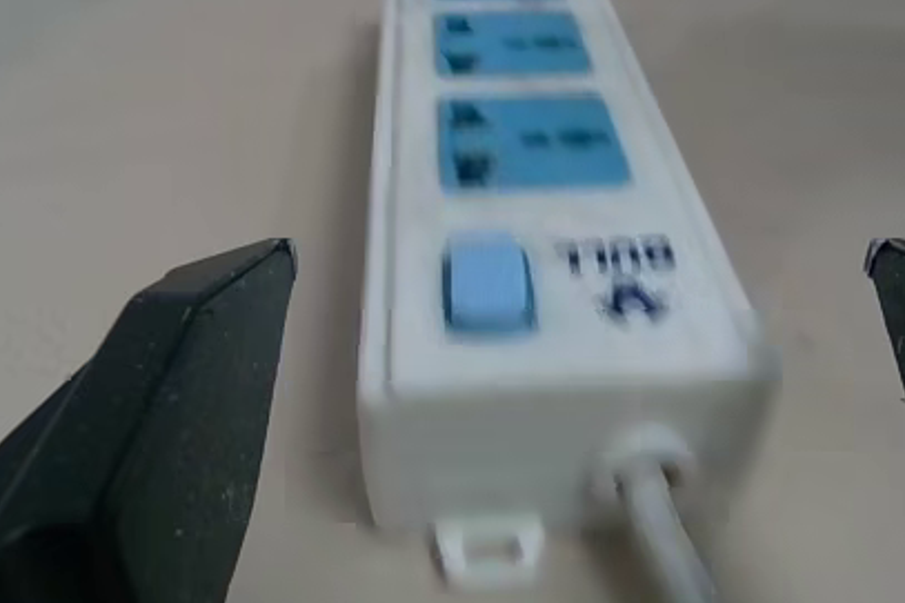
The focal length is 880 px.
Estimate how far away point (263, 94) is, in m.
0.243
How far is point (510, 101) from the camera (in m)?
0.170
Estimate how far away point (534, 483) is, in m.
0.127
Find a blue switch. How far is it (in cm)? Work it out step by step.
Location: (485, 263)
Edges: (443, 282), (530, 282)
Size in pixels = 530 - 443 = 87 px
Real size ≈ 1.2 cm
Distance = focal length · real size / size in pixels = 880 · 1.2 / 87 = 12.1 cm
